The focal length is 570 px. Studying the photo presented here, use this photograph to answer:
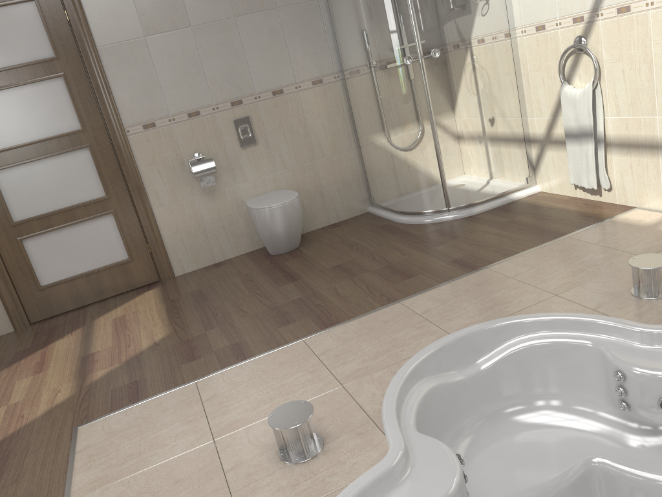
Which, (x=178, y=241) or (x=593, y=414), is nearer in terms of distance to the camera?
(x=593, y=414)

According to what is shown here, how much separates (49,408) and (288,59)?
2678mm

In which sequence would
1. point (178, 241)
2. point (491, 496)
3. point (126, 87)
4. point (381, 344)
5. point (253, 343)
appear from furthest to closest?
point (178, 241) > point (126, 87) > point (253, 343) > point (381, 344) > point (491, 496)

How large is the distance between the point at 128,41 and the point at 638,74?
117 inches

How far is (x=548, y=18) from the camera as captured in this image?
332 centimetres

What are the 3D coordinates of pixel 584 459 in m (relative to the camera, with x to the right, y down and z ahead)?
(0.90, 0.75, 2.05)

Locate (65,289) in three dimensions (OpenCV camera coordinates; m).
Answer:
(-1.77, 0.27, 3.82)

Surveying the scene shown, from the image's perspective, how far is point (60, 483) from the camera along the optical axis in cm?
199

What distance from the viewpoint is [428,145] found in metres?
3.66

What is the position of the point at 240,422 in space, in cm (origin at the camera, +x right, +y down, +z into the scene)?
(-33, 63, 207)

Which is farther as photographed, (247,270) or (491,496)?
(247,270)

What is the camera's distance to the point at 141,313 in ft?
11.4

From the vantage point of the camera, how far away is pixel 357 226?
416 centimetres

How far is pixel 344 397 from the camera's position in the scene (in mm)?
2068

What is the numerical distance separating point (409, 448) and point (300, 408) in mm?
365

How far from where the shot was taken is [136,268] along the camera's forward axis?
396 centimetres

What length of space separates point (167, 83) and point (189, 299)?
4.69 ft

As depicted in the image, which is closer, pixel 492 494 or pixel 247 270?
pixel 492 494

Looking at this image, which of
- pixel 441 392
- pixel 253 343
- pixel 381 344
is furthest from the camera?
pixel 253 343

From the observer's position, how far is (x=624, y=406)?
78.3 inches

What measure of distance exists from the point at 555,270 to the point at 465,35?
5.39 ft

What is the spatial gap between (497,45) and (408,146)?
818 mm

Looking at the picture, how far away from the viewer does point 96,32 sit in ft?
11.7
